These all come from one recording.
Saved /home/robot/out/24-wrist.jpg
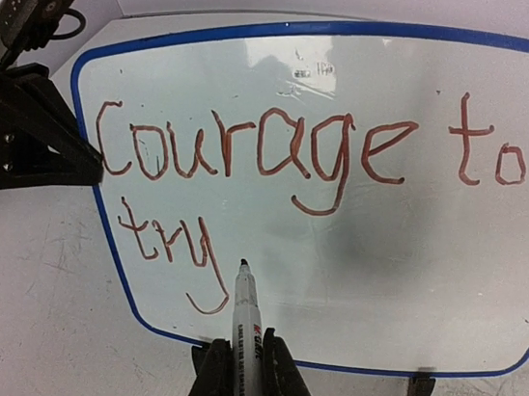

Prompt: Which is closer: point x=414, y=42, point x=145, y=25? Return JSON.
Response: {"estimate": "point x=414, y=42"}

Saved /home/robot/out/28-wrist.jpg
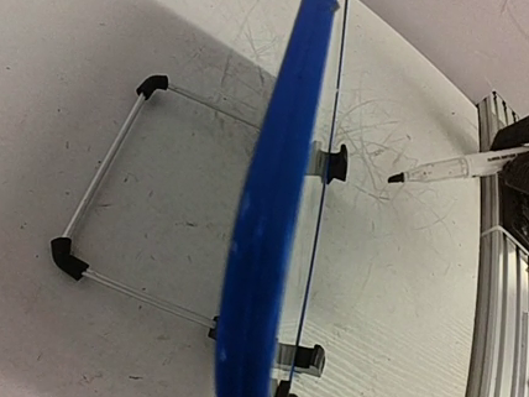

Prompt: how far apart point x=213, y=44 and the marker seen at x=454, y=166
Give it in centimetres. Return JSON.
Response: {"estimate_cm": 26.3}

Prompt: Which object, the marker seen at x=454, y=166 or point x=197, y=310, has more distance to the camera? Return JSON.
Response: {"estimate": "point x=197, y=310"}

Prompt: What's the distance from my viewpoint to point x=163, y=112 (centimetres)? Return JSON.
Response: {"estimate_cm": 29.7}

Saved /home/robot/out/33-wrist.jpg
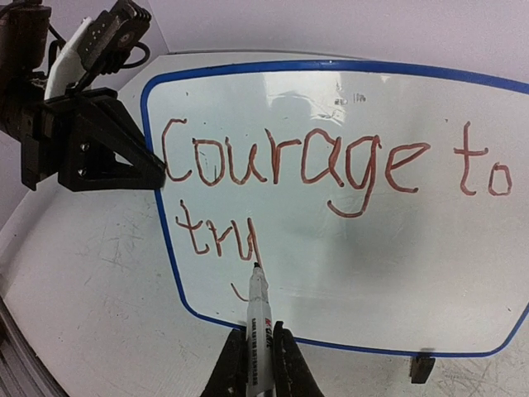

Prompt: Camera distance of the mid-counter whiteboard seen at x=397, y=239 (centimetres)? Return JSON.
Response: {"estimate_cm": 15.5}

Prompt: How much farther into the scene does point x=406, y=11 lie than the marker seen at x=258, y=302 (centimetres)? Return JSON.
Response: {"estimate_cm": 28.7}

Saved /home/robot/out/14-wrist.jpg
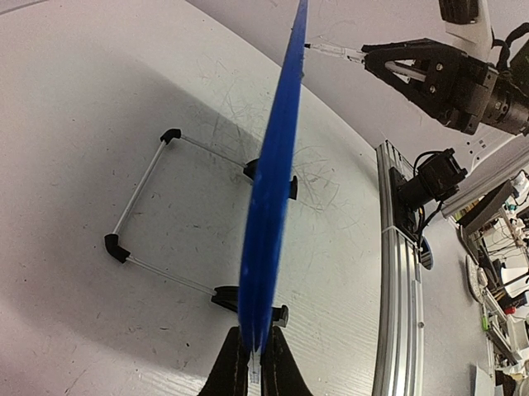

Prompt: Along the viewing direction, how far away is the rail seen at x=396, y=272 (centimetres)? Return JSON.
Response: {"estimate_cm": 40.8}

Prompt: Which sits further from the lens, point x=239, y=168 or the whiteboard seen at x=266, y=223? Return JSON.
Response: {"estimate": "point x=239, y=168"}

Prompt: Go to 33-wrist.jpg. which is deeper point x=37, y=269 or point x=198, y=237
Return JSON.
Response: {"estimate": "point x=37, y=269"}

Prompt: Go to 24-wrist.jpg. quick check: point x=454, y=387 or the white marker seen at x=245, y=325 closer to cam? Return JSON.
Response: {"estimate": "white marker seen at x=245, y=325"}

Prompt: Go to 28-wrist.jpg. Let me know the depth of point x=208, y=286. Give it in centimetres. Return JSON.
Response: {"estimate_cm": 25.3}

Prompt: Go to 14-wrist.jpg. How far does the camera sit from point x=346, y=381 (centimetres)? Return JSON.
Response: {"estimate_cm": 25.7}

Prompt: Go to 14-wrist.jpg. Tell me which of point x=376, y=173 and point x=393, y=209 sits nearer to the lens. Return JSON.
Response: {"estimate": "point x=393, y=209"}

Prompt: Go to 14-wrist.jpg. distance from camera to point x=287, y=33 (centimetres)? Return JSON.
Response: {"estimate_cm": 58.7}

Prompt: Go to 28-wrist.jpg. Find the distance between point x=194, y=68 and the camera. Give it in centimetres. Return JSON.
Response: {"estimate_cm": 33.4}

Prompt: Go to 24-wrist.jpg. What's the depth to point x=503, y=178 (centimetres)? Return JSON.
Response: {"estimate_cm": 12.5}

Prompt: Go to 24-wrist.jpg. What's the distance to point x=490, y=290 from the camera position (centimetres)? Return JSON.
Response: {"estimate_cm": 15.0}

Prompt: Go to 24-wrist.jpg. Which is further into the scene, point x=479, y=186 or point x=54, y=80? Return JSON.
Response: {"estimate": "point x=54, y=80"}

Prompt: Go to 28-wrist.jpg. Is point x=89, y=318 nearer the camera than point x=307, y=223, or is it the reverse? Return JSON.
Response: {"estimate": "point x=89, y=318"}

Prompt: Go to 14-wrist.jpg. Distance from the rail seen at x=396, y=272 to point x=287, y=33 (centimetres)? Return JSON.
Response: {"estimate_cm": 55.8}

